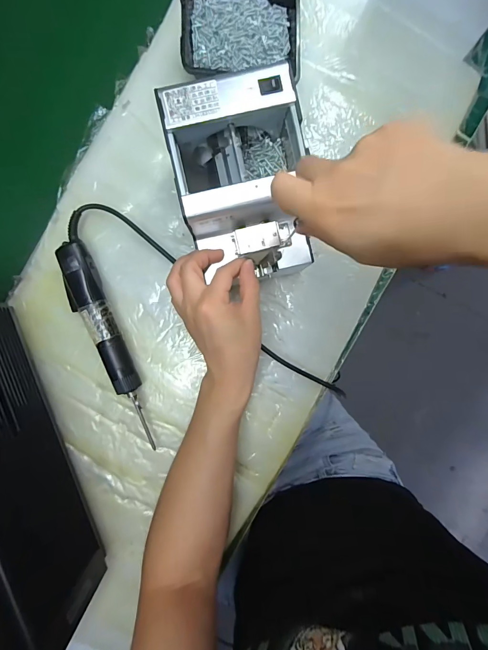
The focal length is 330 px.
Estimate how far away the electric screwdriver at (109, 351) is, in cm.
42.4
